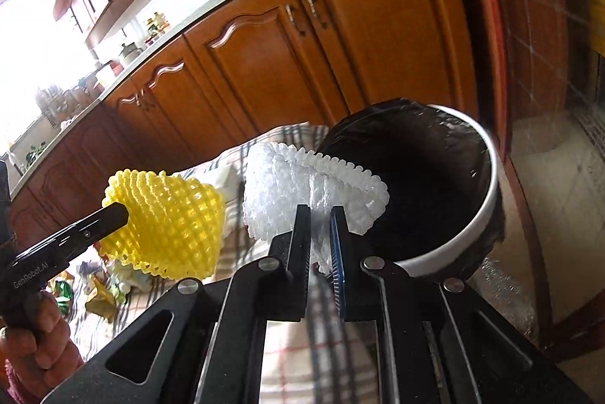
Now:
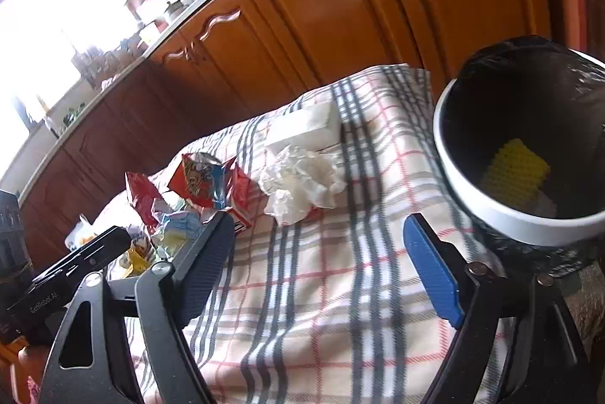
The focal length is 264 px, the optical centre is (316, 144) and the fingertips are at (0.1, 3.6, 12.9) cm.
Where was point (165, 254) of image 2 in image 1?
[116, 280]
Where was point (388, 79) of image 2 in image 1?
[285, 140]
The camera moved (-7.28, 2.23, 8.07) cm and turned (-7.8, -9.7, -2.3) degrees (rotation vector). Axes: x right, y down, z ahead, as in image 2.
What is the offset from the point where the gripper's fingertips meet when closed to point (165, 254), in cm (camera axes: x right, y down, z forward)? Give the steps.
In image 1: (116, 280)
Lens distortion: too large to triangulate
Depth ≈ 21.5 cm
Right of the camera ≈ -15.0 cm
Down from the camera ≈ 11.0 cm
From the fingertips = (right, down, depth) - fingertips = (-15.0, 11.0, 21.5) - (0.1, 3.6, 12.9) = (-15.1, 7.4, 8.6) cm
Would closing now pinch that exact spot? no
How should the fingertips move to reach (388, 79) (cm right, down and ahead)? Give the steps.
In image 1: (285, 140)
Lens distortion: too large to triangulate
Depth ≈ 33.0 cm
Right of the camera ≈ 9.5 cm
Down from the camera ≈ -8.6 cm
From the fingertips = (right, down, depth) - fingertips = (9.5, -8.6, 33.0) - (0.1, 3.6, 12.9) = (9.4, -12.2, 20.1) cm
Would closing now pinch that exact spot? no
